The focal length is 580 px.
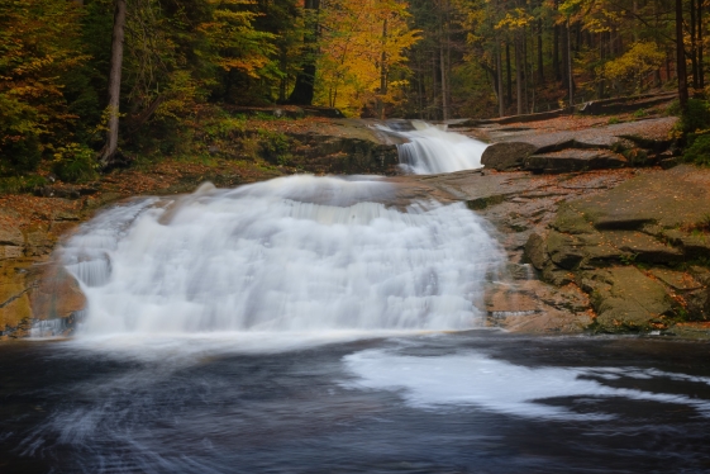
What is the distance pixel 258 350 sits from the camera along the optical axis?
8.13 metres

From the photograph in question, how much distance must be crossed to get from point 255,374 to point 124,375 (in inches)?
58.5

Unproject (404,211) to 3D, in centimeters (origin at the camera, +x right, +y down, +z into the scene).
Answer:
(107, -56, 1242)

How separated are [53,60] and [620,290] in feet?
38.0

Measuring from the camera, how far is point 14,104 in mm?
10563

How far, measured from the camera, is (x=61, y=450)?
4.39 meters

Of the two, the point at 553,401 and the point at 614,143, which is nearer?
the point at 553,401

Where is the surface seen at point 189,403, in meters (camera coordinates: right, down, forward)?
(-1.60, 1.61, 5.70)

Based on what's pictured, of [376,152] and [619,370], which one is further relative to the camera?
[376,152]

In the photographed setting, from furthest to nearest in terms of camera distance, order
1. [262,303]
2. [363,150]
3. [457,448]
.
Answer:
[363,150], [262,303], [457,448]

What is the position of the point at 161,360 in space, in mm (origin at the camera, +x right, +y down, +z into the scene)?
(-2474, 1575, 7532)

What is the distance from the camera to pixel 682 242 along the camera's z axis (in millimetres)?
9220

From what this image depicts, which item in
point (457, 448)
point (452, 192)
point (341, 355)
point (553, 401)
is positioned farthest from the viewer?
point (452, 192)

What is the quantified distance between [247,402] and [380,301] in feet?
14.8

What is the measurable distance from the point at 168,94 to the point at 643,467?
46.3ft

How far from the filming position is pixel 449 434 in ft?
15.4

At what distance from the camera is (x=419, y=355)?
7524 millimetres

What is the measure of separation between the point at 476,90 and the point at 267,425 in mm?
40755

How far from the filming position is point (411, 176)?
1656cm

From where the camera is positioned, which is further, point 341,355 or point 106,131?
point 106,131

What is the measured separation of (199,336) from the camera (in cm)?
915

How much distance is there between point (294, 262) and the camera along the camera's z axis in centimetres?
1076

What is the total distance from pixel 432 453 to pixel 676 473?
1602 mm
